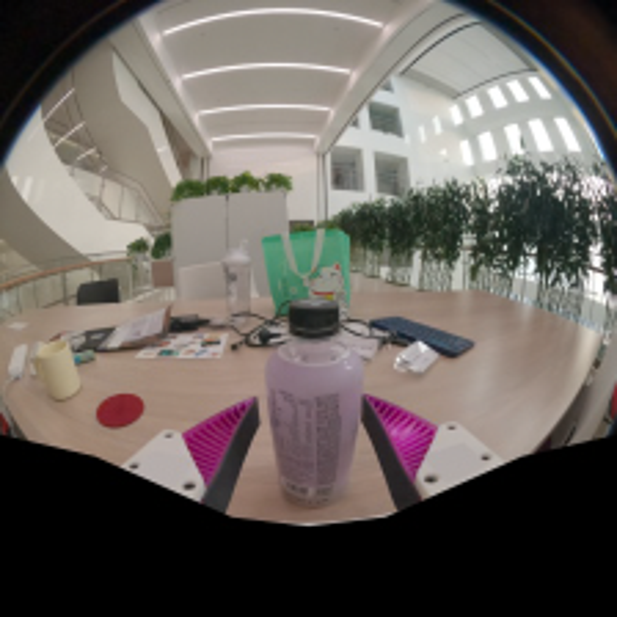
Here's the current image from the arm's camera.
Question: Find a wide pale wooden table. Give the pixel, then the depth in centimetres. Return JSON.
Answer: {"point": [497, 373], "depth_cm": 33}

